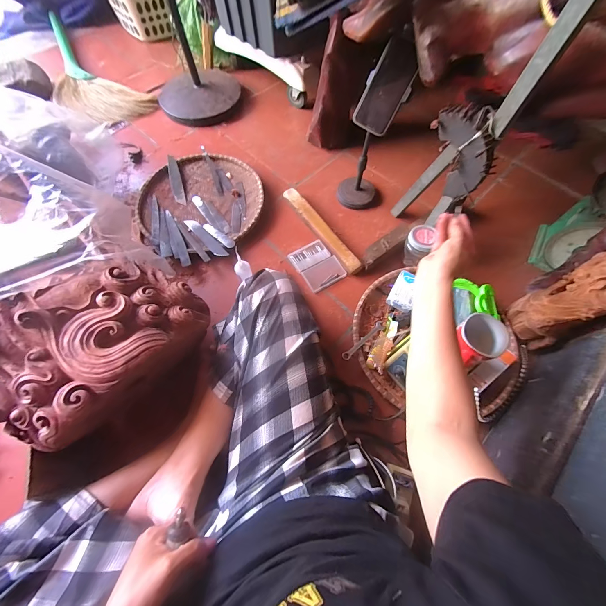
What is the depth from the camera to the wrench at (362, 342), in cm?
63.1
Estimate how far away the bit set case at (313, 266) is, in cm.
72.6
